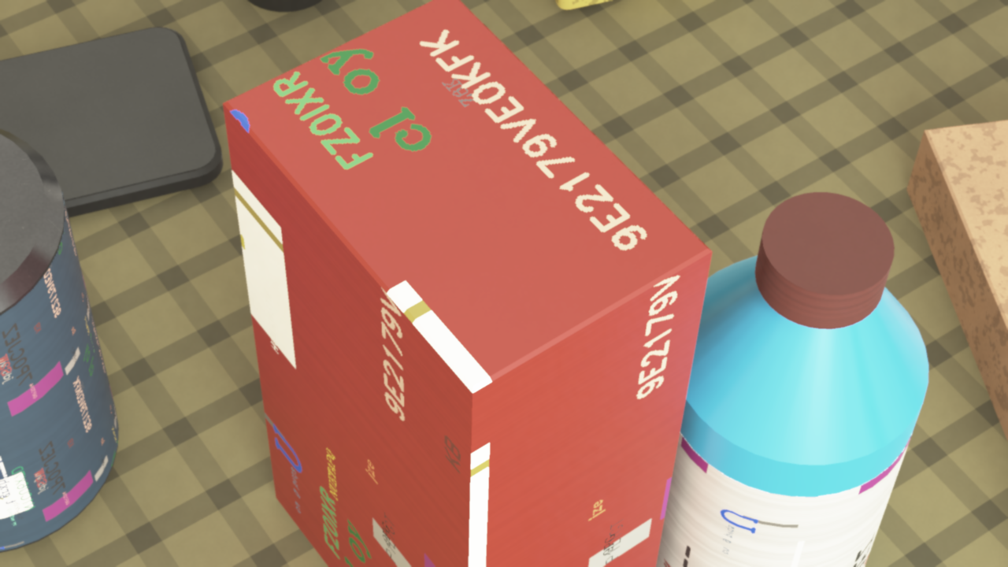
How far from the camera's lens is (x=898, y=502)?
562 millimetres

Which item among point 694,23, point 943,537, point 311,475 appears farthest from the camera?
point 694,23

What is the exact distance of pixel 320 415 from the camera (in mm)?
475

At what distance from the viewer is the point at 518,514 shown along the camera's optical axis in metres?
0.430

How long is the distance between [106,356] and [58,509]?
6.4cm

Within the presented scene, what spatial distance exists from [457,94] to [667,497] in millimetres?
122

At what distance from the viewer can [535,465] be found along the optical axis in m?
0.418

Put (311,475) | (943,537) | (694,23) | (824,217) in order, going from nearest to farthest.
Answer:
(824,217), (311,475), (943,537), (694,23)

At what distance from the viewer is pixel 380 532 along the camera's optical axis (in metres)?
0.481

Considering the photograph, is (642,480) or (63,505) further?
(63,505)

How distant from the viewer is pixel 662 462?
46.2cm

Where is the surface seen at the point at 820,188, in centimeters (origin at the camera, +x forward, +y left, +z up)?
(63.5, -10.5, 3.2)

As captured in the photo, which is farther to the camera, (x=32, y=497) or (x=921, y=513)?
(x=921, y=513)

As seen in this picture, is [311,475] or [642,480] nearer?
[642,480]

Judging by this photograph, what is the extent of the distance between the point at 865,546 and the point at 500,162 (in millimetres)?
162

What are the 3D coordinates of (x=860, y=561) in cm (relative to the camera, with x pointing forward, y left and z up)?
(50.9, -9.5, -7.4)

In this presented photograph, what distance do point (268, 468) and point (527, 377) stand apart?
194mm

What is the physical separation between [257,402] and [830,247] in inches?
8.37

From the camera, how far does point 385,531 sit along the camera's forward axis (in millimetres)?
476

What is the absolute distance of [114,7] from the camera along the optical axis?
2.224ft

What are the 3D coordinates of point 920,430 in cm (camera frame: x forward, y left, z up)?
(57.7, -12.6, -4.4)

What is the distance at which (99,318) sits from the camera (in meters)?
0.595

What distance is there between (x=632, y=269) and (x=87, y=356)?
186 millimetres
